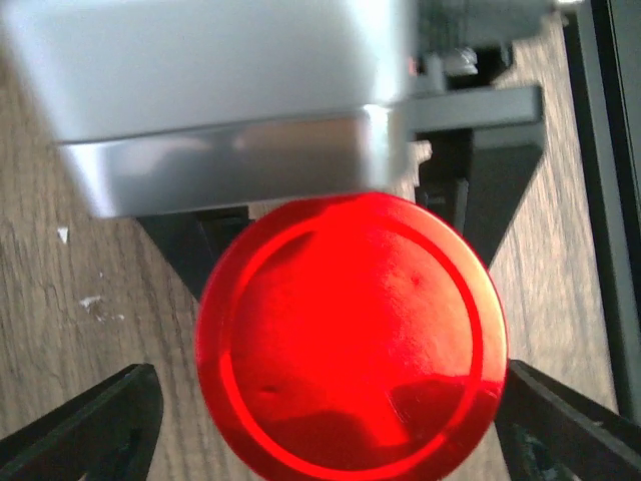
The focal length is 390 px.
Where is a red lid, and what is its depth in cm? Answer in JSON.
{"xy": [353, 351], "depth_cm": 7.8}
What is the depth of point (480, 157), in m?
0.097
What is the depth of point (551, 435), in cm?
7.5
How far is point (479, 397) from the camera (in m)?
0.077
